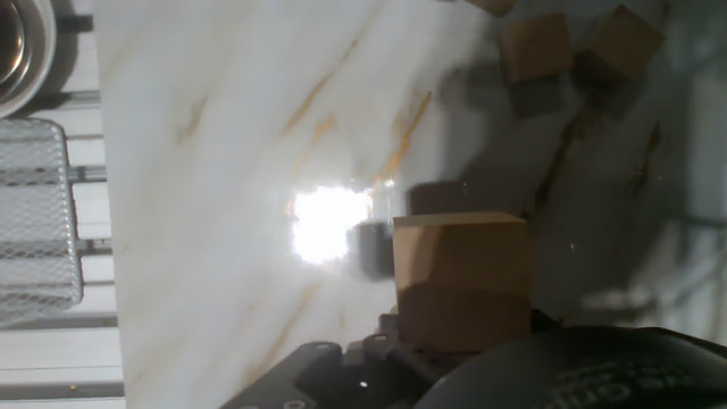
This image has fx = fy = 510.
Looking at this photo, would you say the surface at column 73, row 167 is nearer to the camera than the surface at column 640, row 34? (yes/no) no
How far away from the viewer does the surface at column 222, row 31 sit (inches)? 11.9 inches
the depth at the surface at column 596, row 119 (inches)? 11.9 inches
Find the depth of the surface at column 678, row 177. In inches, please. 12.0 inches
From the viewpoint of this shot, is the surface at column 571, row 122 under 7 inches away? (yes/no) no
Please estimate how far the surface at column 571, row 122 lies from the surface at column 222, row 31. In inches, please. 8.3 inches
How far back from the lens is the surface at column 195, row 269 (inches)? 12.4 inches
